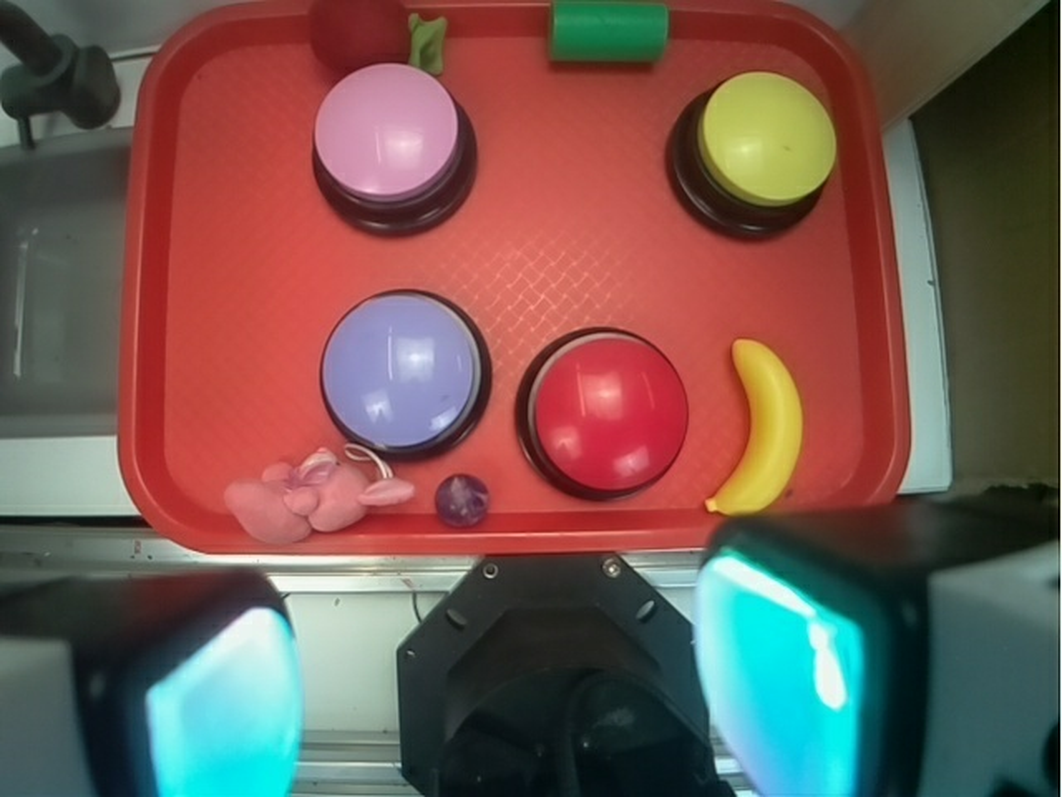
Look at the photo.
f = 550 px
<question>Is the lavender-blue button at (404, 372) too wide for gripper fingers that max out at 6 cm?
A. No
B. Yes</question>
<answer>B</answer>
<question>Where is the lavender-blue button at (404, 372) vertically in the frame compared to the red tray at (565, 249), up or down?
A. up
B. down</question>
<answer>B</answer>
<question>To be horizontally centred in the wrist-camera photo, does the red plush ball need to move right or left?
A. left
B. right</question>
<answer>B</answer>
